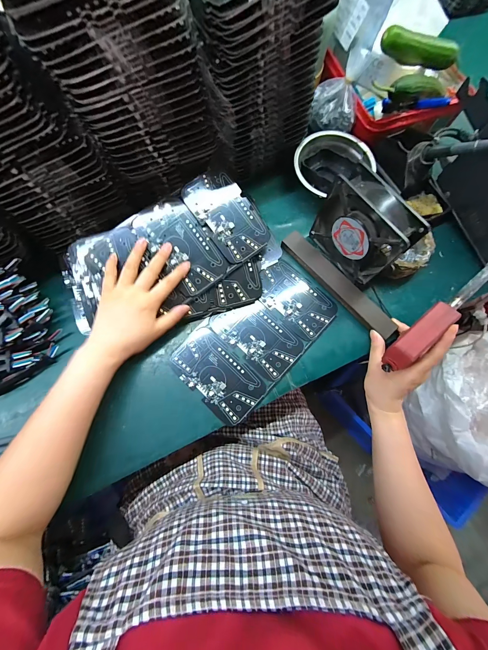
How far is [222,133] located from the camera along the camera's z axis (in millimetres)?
347

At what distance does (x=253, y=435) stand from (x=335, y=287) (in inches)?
10.51

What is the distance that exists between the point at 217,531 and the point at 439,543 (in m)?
0.28

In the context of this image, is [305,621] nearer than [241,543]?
Yes

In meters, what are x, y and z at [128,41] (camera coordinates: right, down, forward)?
(-0.099, -0.243, 0.220)

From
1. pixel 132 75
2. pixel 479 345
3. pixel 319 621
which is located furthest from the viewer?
pixel 479 345

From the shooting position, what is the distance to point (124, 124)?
0.28 meters

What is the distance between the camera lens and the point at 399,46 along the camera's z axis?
375mm

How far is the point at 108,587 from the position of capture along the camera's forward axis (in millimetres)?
195

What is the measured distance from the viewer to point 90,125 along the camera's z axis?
0.28 meters

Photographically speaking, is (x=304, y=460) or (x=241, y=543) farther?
(x=304, y=460)

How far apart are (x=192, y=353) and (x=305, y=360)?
0.16 meters

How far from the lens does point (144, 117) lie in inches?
11.25

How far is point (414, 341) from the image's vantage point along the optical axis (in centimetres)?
28.5

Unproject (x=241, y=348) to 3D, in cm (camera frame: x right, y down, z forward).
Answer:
(-0.4, 3.3, 36.6)

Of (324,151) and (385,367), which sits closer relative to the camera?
(385,367)

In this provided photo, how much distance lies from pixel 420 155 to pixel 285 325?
31.8 cm

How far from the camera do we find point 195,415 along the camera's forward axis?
0.34 metres

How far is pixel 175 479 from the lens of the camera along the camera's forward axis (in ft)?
1.25

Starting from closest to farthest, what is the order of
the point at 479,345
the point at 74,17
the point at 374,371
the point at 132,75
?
the point at 74,17, the point at 132,75, the point at 374,371, the point at 479,345

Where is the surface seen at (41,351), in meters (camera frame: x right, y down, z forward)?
(-0.270, 0.035, 0.342)

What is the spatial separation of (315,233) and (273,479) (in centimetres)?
37.7

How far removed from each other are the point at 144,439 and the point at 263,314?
233 millimetres
